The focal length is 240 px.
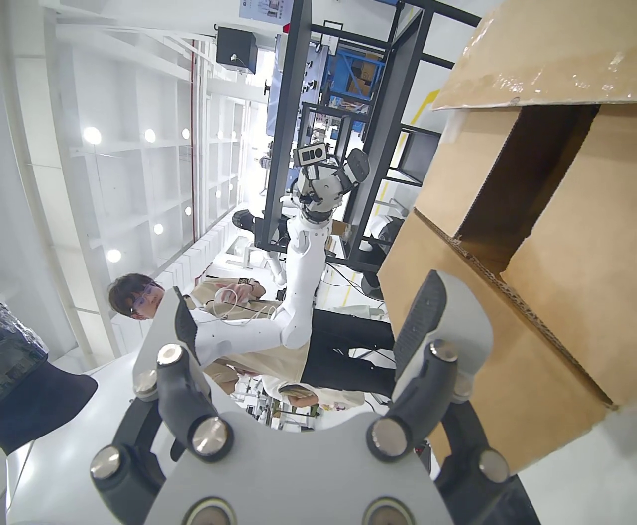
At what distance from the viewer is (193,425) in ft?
0.20

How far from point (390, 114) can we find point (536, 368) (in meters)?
0.80

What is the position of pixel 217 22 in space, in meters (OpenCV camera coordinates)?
(-1.184, -3.024, 2.795)

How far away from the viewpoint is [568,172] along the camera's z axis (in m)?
0.15

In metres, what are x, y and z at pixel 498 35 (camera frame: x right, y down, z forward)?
(0.181, -0.220, 0.205)

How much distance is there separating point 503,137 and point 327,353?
1.01m

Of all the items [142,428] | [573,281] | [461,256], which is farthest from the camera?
[461,256]

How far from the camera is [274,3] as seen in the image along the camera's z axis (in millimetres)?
2656

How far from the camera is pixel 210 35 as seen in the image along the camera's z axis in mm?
2861

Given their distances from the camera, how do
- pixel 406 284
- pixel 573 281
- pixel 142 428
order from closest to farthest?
pixel 142 428
pixel 573 281
pixel 406 284

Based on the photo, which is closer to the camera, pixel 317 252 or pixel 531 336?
pixel 531 336

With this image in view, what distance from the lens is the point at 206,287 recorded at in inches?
41.53

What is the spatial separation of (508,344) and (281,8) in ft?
13.32

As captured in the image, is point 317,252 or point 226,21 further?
point 226,21

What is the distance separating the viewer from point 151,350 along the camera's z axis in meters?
0.09

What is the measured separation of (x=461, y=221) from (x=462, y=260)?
0.138 ft

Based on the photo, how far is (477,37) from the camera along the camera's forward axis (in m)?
0.24

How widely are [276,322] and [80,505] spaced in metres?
0.47

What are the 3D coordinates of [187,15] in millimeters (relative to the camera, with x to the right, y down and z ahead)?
(-1561, -3100, 2742)

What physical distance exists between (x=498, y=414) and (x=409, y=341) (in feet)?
0.44

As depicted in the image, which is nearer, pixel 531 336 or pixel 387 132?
pixel 531 336

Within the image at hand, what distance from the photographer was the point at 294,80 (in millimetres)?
747

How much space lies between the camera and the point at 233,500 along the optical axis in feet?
0.17
